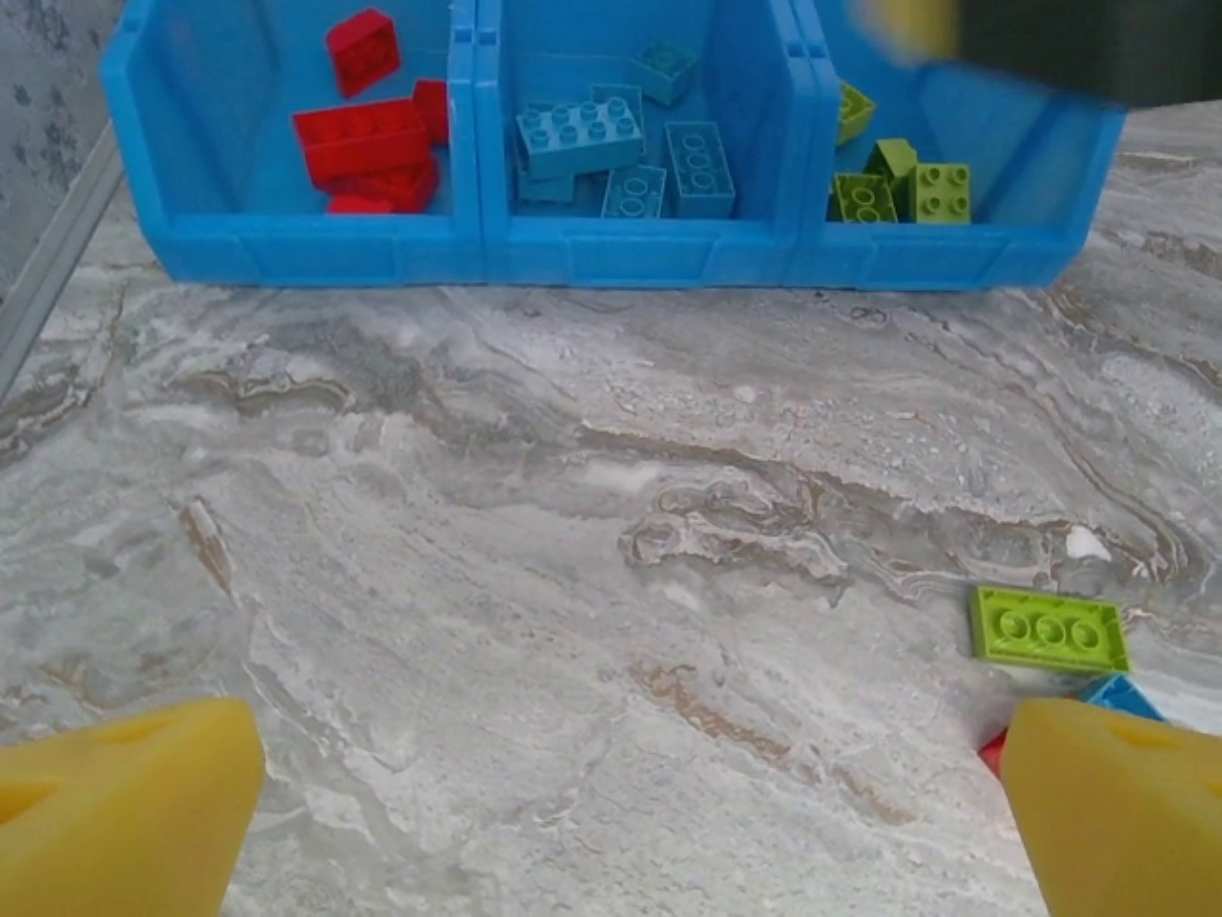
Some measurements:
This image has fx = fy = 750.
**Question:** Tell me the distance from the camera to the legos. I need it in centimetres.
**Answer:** Roughly 33.0 cm.

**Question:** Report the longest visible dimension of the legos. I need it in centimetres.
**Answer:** Roughly 6.8 cm.

